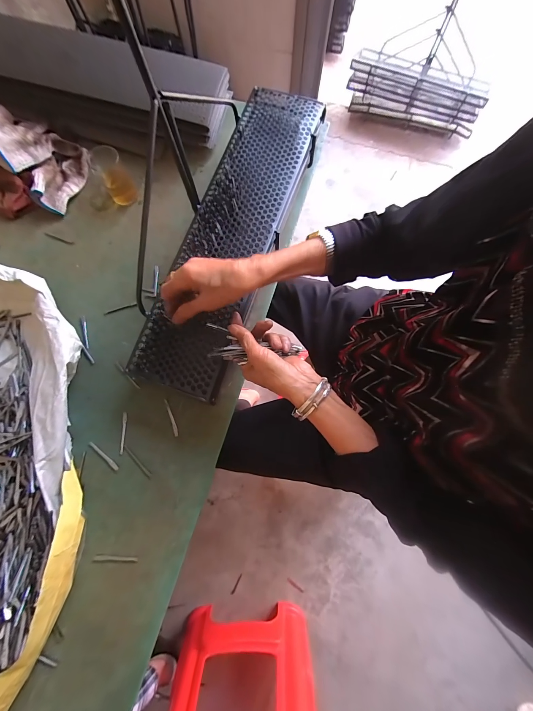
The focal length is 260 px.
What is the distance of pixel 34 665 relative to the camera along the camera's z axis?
0.360 m

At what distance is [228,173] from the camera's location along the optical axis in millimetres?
447

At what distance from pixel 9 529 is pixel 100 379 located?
25.0cm

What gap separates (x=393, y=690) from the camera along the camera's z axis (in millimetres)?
838

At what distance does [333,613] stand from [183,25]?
6.956ft

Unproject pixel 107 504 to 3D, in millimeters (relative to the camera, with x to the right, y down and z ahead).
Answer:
(-254, 239, 415)

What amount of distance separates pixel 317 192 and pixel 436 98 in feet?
2.232

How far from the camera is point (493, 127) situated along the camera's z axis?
1218 mm

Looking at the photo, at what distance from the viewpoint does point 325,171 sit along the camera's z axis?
4.046 ft

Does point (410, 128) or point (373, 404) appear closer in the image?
point (373, 404)

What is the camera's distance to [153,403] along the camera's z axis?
17.66 inches

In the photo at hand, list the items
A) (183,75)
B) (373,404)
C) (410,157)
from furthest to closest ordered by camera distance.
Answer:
1. (410,157)
2. (183,75)
3. (373,404)

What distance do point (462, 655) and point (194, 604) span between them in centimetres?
91.9

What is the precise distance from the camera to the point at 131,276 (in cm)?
50.6

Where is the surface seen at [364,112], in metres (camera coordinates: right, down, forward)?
(0.496, -1.228, 1.309)

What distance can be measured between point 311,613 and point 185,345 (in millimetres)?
1075

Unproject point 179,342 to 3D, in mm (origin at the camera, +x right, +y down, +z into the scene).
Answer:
(-133, -20, 397)

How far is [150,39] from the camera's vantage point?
3.309ft

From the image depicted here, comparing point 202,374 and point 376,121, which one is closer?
point 202,374

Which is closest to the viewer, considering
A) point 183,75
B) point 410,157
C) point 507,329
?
point 507,329

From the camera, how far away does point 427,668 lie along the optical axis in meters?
0.865

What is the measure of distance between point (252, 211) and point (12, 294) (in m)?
0.447
